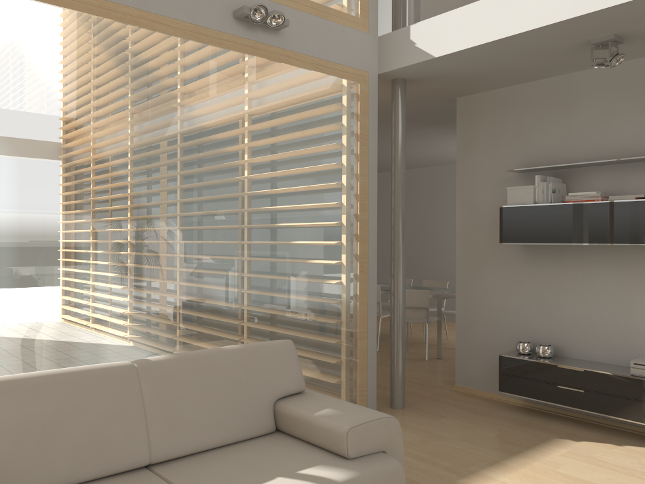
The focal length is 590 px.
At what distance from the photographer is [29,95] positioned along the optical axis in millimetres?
3019

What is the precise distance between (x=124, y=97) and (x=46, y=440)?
192cm

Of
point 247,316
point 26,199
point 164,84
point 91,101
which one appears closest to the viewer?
point 26,199

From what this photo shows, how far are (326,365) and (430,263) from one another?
6428mm

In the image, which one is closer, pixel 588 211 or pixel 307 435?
pixel 307 435

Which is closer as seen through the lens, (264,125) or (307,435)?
(307,435)

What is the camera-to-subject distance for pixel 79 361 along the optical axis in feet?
10.5

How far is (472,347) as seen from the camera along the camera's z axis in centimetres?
529

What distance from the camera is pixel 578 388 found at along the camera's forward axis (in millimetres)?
4250

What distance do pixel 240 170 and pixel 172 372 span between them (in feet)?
5.27

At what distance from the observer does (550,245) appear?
4728 mm

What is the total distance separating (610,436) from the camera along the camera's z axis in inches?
162

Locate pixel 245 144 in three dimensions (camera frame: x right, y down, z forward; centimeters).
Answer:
(-51, -64, 387)

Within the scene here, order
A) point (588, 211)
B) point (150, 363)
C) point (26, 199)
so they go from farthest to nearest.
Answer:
point (588, 211) > point (26, 199) > point (150, 363)

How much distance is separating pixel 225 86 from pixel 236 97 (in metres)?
0.10

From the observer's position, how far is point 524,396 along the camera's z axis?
4.57 metres

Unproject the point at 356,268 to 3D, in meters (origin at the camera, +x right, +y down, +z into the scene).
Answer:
(0.27, 0.20, 4.54)

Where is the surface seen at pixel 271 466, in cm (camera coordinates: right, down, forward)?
(-21, 94, 246)

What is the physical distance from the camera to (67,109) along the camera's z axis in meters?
3.14

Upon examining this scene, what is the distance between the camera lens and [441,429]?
14.0 feet

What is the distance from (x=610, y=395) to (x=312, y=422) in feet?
8.16

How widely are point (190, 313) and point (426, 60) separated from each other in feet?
8.09
